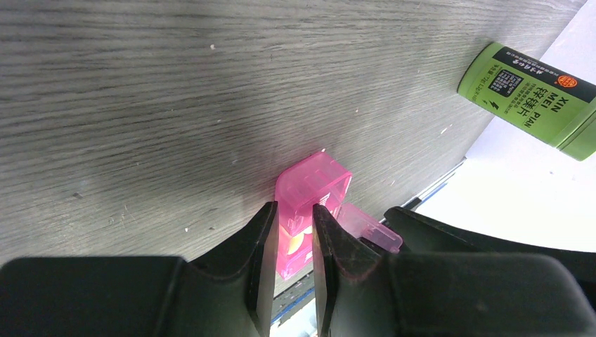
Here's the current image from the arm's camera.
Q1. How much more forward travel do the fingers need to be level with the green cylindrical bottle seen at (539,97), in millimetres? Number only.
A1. 97

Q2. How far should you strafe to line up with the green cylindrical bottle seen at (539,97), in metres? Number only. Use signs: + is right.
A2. 0.179

